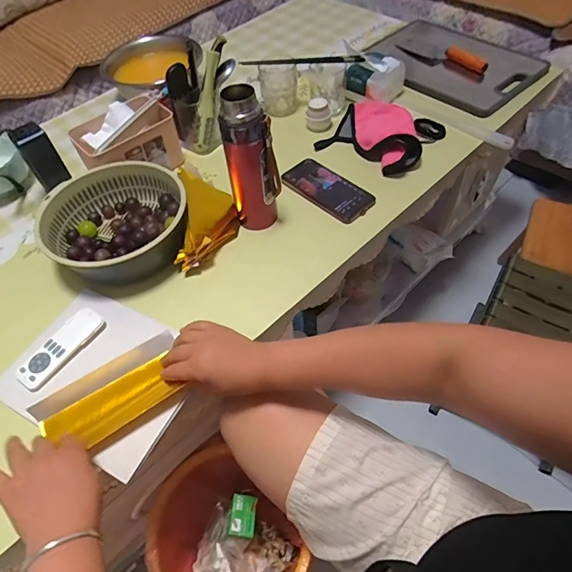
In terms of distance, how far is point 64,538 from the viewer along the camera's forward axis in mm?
359

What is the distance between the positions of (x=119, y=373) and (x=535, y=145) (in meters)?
1.352

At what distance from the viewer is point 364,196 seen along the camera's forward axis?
27.63 inches

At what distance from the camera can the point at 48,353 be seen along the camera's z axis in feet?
1.806

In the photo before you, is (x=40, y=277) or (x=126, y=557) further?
(x=126, y=557)

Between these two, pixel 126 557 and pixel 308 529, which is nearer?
pixel 308 529

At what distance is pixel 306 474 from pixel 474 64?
0.911 metres

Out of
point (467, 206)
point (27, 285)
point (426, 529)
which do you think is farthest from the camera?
point (467, 206)

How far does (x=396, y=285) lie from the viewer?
42.28 inches

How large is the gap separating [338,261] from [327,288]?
46 millimetres

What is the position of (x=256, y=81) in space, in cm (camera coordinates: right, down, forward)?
(-6.0, -41.0, 84.1)

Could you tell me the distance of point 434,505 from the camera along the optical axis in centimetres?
44.5

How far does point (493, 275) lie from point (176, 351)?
1072mm

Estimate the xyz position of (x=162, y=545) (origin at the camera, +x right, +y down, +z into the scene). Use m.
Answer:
(-0.192, 0.402, 0.625)

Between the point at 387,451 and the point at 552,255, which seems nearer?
the point at 387,451

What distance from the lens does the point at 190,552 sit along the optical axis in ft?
2.209

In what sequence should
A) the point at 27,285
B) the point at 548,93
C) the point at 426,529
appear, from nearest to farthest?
the point at 426,529
the point at 27,285
the point at 548,93

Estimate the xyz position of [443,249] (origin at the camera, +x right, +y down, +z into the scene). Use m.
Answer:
(0.396, -0.090, 1.045)

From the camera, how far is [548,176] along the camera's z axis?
139.1 cm

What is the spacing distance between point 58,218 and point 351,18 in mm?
978

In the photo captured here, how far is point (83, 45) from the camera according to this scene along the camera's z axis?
1.374 m

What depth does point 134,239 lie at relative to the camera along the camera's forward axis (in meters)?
0.645

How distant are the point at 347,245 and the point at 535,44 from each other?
109.5cm
